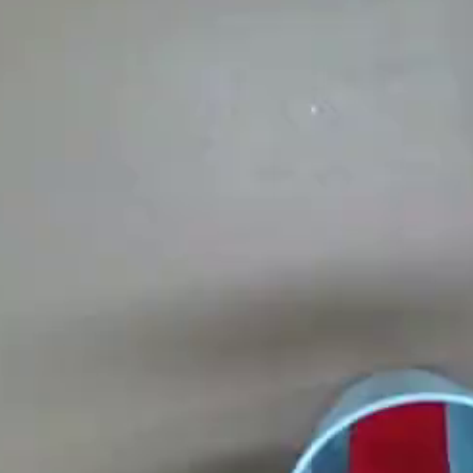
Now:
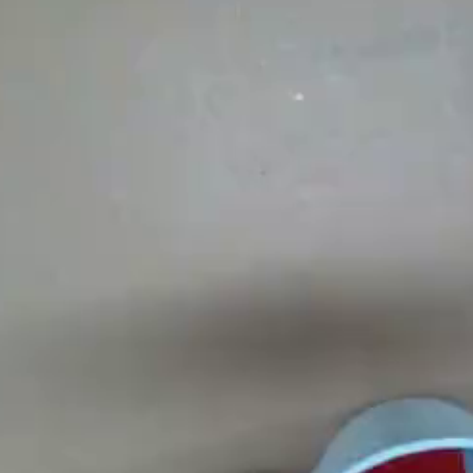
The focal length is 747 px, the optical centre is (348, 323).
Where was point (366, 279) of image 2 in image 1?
[368, 267]
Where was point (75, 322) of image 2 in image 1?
[121, 298]
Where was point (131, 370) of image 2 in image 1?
[167, 340]
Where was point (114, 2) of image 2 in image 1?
[159, 27]
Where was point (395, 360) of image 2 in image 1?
[391, 336]
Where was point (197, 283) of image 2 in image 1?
[224, 267]
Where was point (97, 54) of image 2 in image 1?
[144, 71]
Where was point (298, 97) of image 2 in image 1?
[314, 110]
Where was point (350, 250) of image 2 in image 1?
[356, 242]
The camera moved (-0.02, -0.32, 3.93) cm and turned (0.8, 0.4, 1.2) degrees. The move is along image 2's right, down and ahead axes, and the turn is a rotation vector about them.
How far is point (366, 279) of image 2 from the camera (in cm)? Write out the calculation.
Same point in image 1: (368, 267)
Lens distortion: small
With the camera's turn undone = (368, 267) rotated by (-0.8, -0.4, -1.2) degrees = (362, 277)
Shift in x = 362 - 366 = -4 px, too small to triangulate
Depth ≈ 22.2 cm
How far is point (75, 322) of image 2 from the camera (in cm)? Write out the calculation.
Same point in image 1: (121, 298)
Lens distortion: small
With the camera's turn undone = (121, 298) rotated by (-0.8, -0.4, -1.2) degrees = (115, 313)
Shift in x = 115 - 75 = 40 px
Pixels from centre = 115 - 348 = -233 px
Depth = (focal length · move right - pixels from centre · move ahead) / shift = (747 · (-0.02) - (-233) · 3.93) / 40 = (-14.94 - (-915.69)) / 40 = 900.75 / 40 = 22.5 cm
